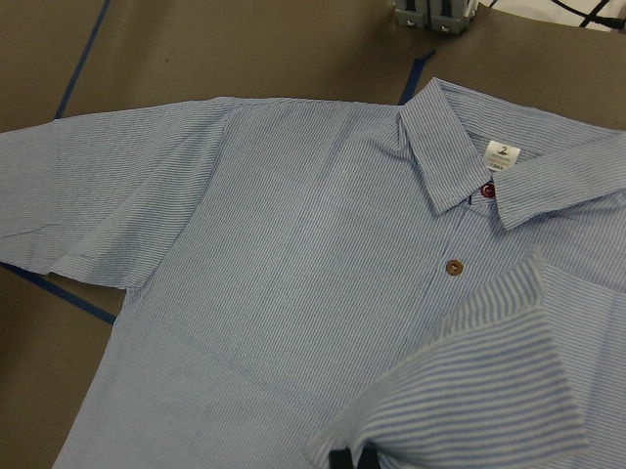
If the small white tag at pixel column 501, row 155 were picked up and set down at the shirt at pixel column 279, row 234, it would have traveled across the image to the left.
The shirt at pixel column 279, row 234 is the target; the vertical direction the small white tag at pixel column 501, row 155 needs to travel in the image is down.
